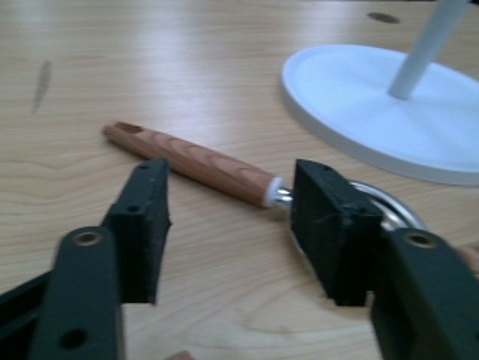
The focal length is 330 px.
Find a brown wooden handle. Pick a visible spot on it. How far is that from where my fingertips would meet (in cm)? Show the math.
Where the fingertips would meet: at (228, 185), depth: about 11.2 cm
Brown wooden handle: at (202, 164), depth: about 19.0 cm
Forward = object depth - fingertip depth = 19.0 - 11.2 = 7.8 cm
Right of the fingertips: about -0.8 cm
Down from the fingertips: about -1.1 cm
Total distance = sqrt(forward^2 + right^2 + down^2) = sqrt(7.8^2 + (-0.8)^2 + (-1.1)^2) = 7.9 cm
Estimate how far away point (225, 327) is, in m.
0.140
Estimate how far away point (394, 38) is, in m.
0.428
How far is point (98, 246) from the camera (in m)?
0.069
